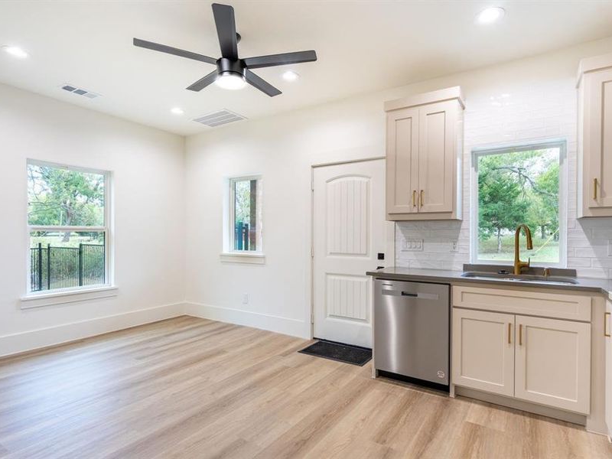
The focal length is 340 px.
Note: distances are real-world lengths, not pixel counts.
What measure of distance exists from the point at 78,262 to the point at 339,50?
387 centimetres

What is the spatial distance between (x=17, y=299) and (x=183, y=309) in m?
2.06

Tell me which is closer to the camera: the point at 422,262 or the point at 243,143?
the point at 422,262

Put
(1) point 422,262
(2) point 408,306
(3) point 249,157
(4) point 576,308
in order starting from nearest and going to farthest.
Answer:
(4) point 576,308 → (2) point 408,306 → (1) point 422,262 → (3) point 249,157

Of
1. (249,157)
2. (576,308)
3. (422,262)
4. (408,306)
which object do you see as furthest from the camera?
(249,157)

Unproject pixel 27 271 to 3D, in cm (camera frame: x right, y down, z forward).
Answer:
(-299, 45, 379)

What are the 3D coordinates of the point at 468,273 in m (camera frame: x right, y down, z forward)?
(1.40, 0.38, 2.91)

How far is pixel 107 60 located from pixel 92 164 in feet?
5.55

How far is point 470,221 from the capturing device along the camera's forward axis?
3089 mm

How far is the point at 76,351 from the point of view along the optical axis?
3.71 meters

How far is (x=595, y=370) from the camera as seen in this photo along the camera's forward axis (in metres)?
2.10

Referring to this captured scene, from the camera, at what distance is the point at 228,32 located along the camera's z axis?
2166 mm

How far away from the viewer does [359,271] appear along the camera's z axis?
149 inches

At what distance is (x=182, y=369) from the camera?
321cm

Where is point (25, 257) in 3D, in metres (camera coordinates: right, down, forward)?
(-3.00, 0.30, 3.77)

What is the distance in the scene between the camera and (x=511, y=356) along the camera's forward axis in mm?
2345

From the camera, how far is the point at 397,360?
2820 millimetres

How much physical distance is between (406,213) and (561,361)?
153 cm

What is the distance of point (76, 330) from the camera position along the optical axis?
13.6ft

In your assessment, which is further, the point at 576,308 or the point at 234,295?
the point at 234,295

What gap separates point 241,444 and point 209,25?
2.82 m

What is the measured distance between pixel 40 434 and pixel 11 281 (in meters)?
2.15

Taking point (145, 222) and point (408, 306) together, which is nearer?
point (408, 306)
